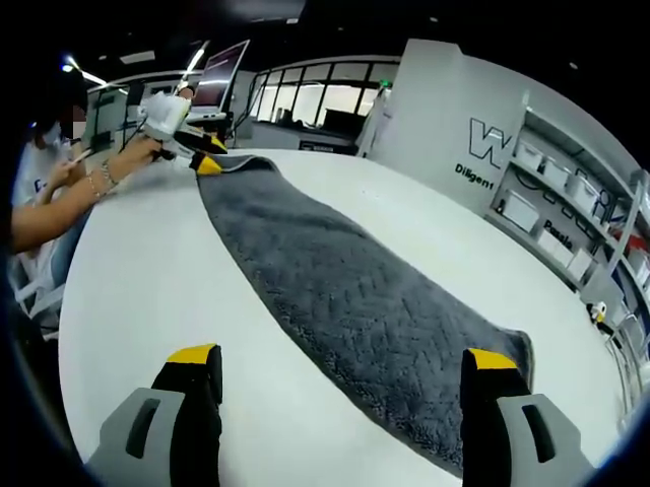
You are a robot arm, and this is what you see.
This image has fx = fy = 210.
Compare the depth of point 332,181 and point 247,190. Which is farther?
Point 332,181
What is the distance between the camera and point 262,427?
8.8 centimetres
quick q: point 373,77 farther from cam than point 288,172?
Yes
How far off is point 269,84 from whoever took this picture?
464.4 centimetres
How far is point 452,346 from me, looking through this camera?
16.9 centimetres
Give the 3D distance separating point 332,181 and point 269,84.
654.0 centimetres
